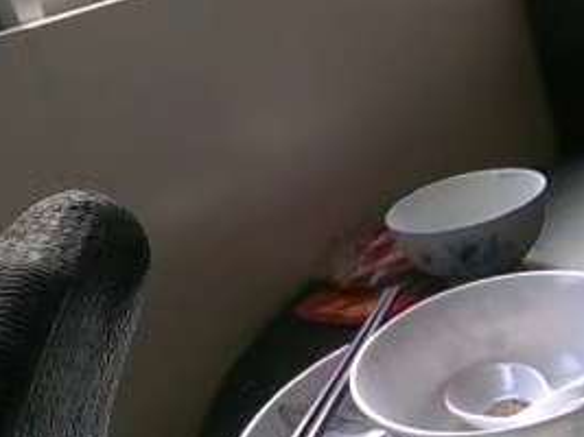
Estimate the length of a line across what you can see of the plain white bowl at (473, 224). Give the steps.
Real size ≈ 9.6 cm
Edge pixels: (395, 238), (544, 213)
Apparent size = √((544 - 395)² + (238 - 213)²) = 151 px
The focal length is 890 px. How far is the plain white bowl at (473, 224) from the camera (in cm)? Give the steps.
Depth = focal length · real size / apparent size = 890 · 9.6 / 151 = 56.6 cm
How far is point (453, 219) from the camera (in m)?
0.623
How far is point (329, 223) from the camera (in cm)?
72.1
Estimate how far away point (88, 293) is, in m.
0.084
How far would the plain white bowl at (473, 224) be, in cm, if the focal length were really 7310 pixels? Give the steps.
Depth = focal length · real size / apparent size = 7310 · 9.6 / 151 = 464.7 cm
